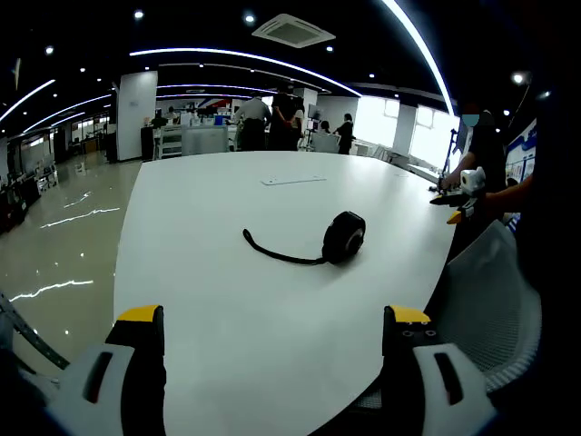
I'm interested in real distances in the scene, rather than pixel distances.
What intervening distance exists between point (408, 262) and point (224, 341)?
15.33 inches

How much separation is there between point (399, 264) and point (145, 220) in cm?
58.1

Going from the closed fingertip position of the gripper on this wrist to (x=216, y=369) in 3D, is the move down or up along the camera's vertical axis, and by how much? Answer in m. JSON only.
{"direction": "down", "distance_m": 0.099}

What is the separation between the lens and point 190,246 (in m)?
0.320

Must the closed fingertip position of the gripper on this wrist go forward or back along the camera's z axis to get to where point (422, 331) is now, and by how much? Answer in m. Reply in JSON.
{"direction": "back", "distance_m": 0.050}

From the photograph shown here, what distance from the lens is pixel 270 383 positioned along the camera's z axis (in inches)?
5.80

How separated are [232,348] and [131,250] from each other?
26.7cm

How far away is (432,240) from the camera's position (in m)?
0.462

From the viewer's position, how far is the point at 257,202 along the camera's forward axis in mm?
520

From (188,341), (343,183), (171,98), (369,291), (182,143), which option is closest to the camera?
(188,341)

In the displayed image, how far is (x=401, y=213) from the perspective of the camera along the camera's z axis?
0.607 m

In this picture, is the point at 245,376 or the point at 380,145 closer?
the point at 245,376

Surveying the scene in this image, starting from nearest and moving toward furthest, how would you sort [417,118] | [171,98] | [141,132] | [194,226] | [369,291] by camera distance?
[369,291] < [194,226] < [141,132] < [417,118] < [171,98]

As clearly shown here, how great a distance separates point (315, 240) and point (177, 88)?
23.323 ft

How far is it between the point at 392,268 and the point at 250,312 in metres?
0.288

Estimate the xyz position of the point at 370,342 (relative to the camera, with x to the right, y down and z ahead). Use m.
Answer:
(0.115, 0.160, 0.197)

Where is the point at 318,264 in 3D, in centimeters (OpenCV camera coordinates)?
(6.1, 7.6, 32.9)

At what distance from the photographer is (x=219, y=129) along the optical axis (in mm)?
1549

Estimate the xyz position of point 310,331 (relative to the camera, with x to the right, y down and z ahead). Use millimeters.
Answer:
(34, 138, 214)

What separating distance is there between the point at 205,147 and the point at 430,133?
18.907 feet

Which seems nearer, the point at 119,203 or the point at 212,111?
the point at 119,203

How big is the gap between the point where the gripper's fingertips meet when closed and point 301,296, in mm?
157

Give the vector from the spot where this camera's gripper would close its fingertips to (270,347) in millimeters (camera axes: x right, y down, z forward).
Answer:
(-18, 87, 73)

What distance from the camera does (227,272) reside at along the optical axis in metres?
0.284

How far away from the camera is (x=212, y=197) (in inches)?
20.17

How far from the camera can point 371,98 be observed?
16.449 feet

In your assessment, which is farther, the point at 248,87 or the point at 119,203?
the point at 248,87
